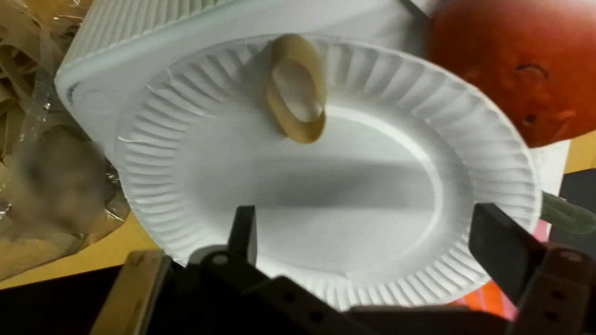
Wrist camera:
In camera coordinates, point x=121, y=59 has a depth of 18.6cm.
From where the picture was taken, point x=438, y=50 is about 17.7cm away.
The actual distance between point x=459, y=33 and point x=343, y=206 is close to 11.6cm.
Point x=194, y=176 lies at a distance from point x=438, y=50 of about 14.7cm.
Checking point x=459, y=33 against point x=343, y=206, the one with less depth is point x=459, y=33.
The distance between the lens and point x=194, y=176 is 23.3cm.
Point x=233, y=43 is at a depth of 16.2cm.
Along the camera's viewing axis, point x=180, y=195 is 24.3cm out.
